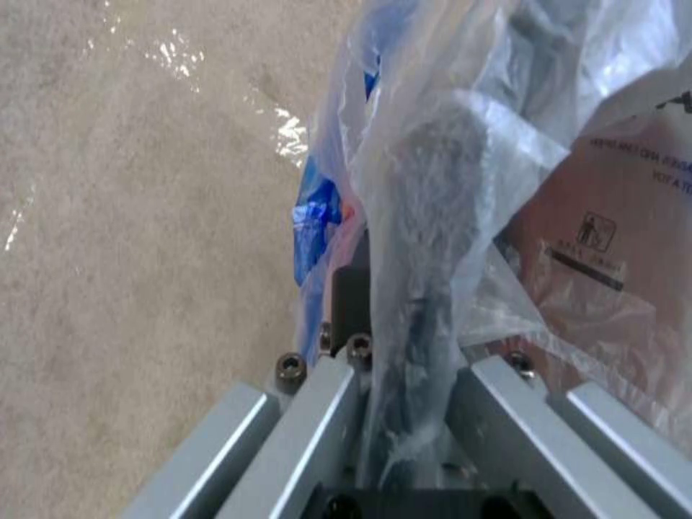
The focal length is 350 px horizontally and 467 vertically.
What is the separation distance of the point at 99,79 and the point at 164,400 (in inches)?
12.61

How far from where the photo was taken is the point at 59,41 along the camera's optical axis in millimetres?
450

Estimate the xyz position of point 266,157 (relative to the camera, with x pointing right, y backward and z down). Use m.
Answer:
(-0.104, -0.469, -0.102)

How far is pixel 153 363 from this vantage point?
434 mm

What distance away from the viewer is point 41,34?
1.466 ft

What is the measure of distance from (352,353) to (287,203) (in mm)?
381

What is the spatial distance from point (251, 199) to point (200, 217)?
0.220ft

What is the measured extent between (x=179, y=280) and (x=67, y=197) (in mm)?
158

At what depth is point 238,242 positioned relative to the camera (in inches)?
17.98

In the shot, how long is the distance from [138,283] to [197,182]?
4.72 inches

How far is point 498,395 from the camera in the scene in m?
0.079

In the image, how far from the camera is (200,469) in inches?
2.57

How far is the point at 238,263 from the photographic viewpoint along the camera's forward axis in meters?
0.455

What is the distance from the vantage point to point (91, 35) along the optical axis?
1.496 ft

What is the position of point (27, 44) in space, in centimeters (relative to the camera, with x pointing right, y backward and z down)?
(-40.0, -44.3, -20.4)

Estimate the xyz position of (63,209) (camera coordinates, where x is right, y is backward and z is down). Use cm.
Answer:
(-34.9, -43.5, -4.7)

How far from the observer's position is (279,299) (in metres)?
0.457

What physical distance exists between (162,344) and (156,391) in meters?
0.043
